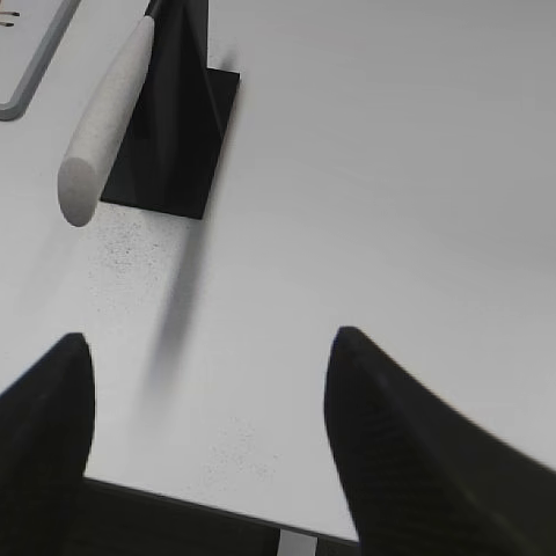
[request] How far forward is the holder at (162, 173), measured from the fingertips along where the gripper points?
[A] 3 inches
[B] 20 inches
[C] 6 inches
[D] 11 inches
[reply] [D]
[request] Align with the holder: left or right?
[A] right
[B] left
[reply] [B]
